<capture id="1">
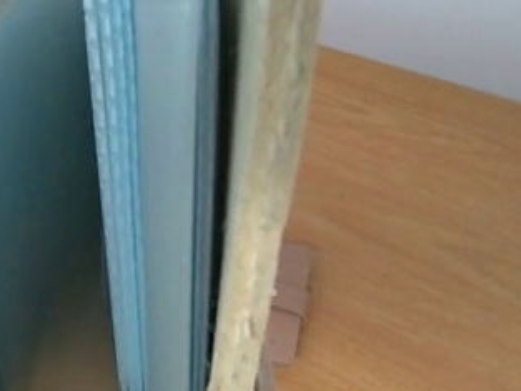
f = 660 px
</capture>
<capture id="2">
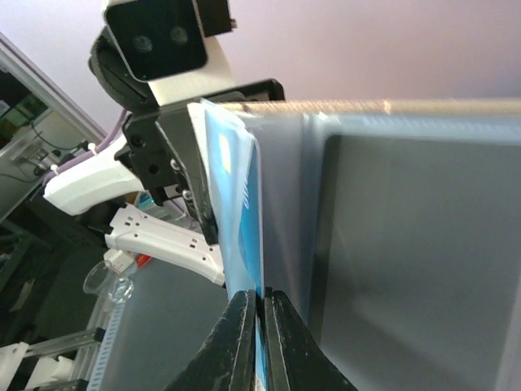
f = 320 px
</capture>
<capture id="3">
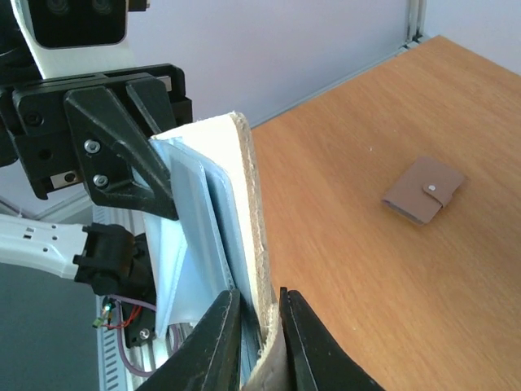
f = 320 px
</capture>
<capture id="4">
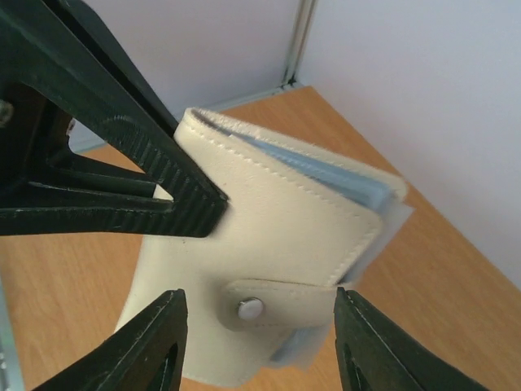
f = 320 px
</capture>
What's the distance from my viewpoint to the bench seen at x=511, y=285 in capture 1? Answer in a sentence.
The z-distance from the camera to the bench seen at x=511, y=285 in capture 1 is 52.5 cm.

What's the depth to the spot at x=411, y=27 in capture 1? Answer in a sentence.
The spot at x=411, y=27 in capture 1 appears at a camera distance of 64.3 cm.

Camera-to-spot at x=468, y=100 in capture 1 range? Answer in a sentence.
Along the camera's viewing axis, the spot at x=468, y=100 in capture 1 is 64.7 cm out.

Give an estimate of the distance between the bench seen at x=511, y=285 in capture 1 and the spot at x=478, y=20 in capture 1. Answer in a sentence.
The real-world distance between the bench seen at x=511, y=285 in capture 1 and the spot at x=478, y=20 in capture 1 is approximately 23.1 cm.

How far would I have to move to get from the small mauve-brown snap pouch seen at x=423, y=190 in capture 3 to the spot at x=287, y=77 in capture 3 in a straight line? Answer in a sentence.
As the crow flies, the small mauve-brown snap pouch seen at x=423, y=190 in capture 3 to the spot at x=287, y=77 in capture 3 is 40.2 cm.

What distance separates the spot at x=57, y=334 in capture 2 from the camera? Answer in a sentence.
From where the picture was taken, the spot at x=57, y=334 in capture 2 is about 228.0 cm away.

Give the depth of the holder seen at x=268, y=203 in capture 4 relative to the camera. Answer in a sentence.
As far as I can tell, the holder seen at x=268, y=203 in capture 4 is 9.7 cm from the camera.

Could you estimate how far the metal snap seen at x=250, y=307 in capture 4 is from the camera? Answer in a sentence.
From where the picture was taken, the metal snap seen at x=250, y=307 in capture 4 is about 11.2 cm away.

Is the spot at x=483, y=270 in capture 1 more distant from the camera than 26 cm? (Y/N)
Y

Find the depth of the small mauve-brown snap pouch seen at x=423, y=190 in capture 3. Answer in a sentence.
The range from the camera to the small mauve-brown snap pouch seen at x=423, y=190 in capture 3 is 48.3 cm.

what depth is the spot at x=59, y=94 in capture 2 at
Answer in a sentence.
The camera sees the spot at x=59, y=94 in capture 2 at a depth of 64.7 cm.

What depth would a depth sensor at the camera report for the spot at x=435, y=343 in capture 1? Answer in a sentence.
The picture puts the spot at x=435, y=343 in capture 1 at a depth of 50.0 cm.

